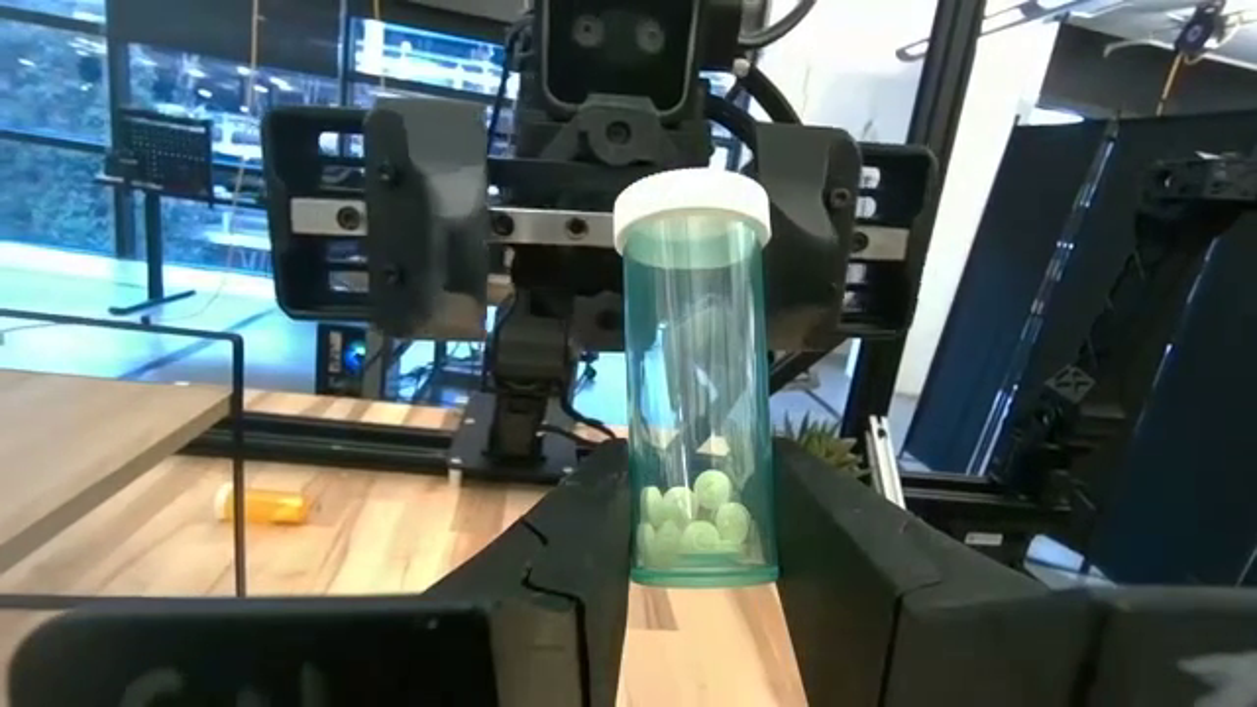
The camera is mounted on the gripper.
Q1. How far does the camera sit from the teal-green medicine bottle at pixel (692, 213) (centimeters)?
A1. 10.0

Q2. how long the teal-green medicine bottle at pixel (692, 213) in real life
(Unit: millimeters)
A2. 63

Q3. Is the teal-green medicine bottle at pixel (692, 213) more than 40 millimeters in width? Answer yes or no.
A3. no

